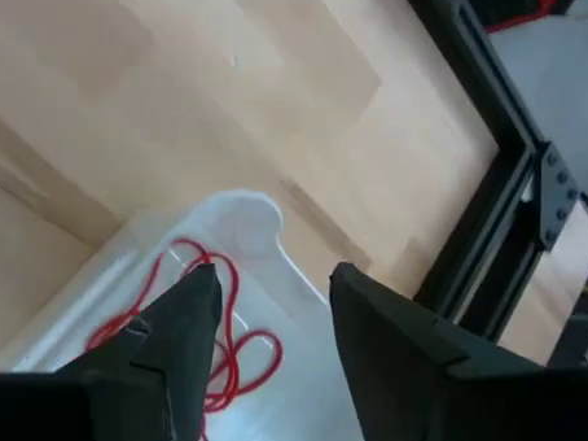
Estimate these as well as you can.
Is the white basket at x=297, y=413 less than 0.3 m away from the gripper tips or not? Answer yes or no.
Yes
